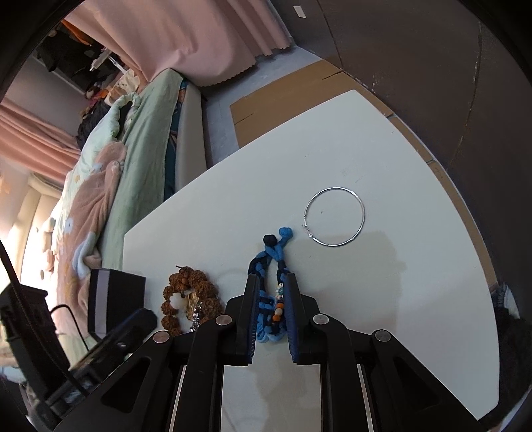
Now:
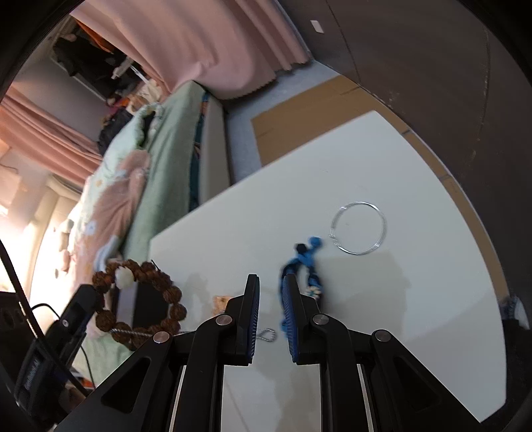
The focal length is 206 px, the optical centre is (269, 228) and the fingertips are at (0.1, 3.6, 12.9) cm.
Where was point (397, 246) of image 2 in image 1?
[378, 231]
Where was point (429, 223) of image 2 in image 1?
[415, 210]
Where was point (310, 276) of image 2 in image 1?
[280, 271]
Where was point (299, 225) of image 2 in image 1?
[269, 214]
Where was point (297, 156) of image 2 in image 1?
[269, 139]
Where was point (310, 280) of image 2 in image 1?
[280, 275]
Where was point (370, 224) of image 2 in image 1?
[347, 211]
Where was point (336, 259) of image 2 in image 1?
[309, 250]
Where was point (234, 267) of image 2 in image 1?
[204, 259]
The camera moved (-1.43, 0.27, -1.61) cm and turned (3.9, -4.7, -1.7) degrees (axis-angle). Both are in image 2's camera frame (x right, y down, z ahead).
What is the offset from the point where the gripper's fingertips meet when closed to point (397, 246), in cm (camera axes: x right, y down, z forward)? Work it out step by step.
Same point in image 1: (378, 231)
Lens distortion: too large to triangulate
Depth by eye ≈ 14.8 cm
Right of the camera ≈ 10.7 cm
Down from the camera ≈ 1.5 cm
Offset = (right, down, depth) − fingertips = (10.7, 1.5, 14.8) − (0.1, 3.6, 12.9) = (10.6, -2.1, 1.9) cm
Would closing now pinch that exact spot? no
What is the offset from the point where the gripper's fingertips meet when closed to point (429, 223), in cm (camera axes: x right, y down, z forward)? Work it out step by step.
Same point in image 1: (415, 210)
Lens distortion: too large to triangulate
Depth by eye ≈ 13.7 cm
Right of the camera ≈ 13.8 cm
Down from the camera ≈ -0.4 cm
Offset = (right, down, depth) − fingertips = (13.8, -0.4, 13.7) − (0.1, 3.6, 12.9) = (13.7, -4.0, 0.8) cm
Would closing now pinch that exact spot? no
